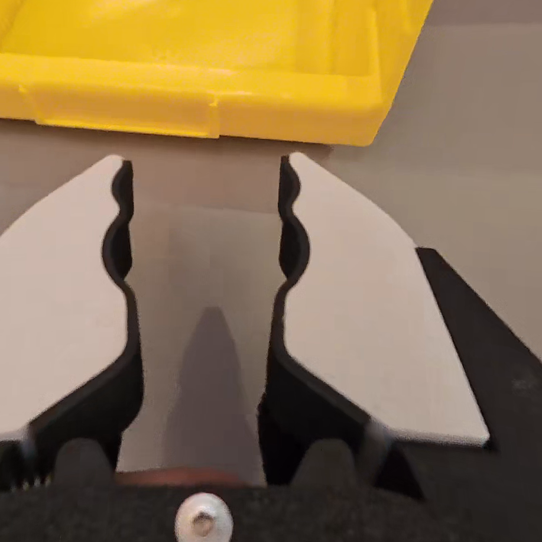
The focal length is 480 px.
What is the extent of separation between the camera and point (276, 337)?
0.254 ft

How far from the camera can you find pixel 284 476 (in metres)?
0.174

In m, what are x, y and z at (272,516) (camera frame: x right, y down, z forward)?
(-0.001, 0.025, 0.055)

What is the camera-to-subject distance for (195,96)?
0.553ft

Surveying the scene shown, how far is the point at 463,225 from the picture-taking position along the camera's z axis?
217mm

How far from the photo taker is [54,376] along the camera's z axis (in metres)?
0.068

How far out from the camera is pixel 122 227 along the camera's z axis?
96 millimetres

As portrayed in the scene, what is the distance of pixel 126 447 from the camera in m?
0.172

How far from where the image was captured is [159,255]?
19.8 cm

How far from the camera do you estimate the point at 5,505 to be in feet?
0.171
